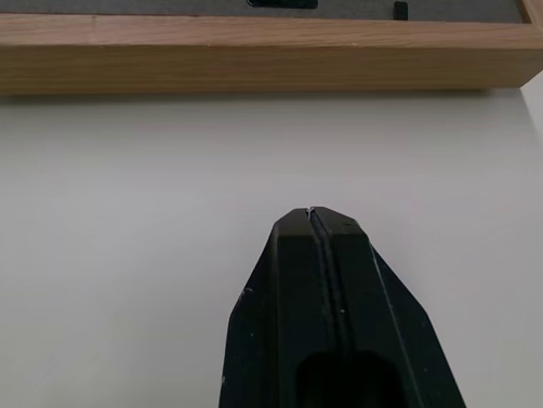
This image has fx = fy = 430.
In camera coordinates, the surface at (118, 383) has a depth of 9.9 cm.
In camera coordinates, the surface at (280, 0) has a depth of 11.9 cm.
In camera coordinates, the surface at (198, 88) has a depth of 12.4 cm.
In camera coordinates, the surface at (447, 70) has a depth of 13.3 cm.
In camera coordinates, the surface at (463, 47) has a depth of 12.4 cm.
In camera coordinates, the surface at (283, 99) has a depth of 13.8 cm.
